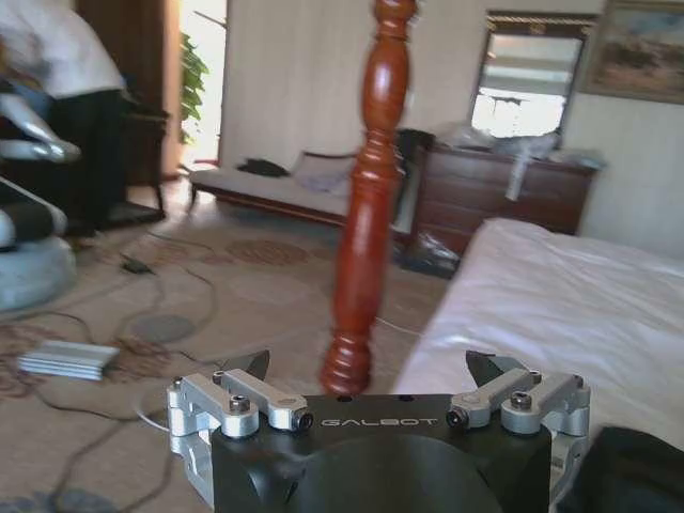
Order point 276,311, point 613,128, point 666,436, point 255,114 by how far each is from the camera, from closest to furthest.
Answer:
point 666,436
point 276,311
point 613,128
point 255,114

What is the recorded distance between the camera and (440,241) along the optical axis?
3.209m

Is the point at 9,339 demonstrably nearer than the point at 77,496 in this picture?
No

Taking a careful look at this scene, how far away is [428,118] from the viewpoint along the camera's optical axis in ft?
11.474

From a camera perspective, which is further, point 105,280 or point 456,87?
point 456,87

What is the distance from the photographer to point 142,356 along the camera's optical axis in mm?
1525

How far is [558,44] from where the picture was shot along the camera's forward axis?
303.3cm

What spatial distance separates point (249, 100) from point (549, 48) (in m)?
2.595

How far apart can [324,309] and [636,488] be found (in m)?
1.904

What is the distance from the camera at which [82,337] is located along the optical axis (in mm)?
1579

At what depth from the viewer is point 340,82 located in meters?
3.691

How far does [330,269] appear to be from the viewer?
2.762 m

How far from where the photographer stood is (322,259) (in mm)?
2935

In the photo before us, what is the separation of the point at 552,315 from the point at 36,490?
117.6 cm

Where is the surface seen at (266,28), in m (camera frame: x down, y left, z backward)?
(-2.128, 0.705, -3.821)

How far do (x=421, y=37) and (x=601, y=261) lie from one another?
2.794 m

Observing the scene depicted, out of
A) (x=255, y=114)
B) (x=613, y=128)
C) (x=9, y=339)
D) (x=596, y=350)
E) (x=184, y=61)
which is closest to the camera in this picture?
(x=596, y=350)

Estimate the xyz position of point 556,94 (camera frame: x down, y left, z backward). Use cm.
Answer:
(-124.0, -157.4, -310.8)

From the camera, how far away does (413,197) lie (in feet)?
11.071

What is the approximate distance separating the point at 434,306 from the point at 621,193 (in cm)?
186.6

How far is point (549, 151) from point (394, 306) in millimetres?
1631

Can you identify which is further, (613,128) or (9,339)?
(613,128)

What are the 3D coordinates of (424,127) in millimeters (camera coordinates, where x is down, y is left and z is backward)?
(-1120, -675, -3522)
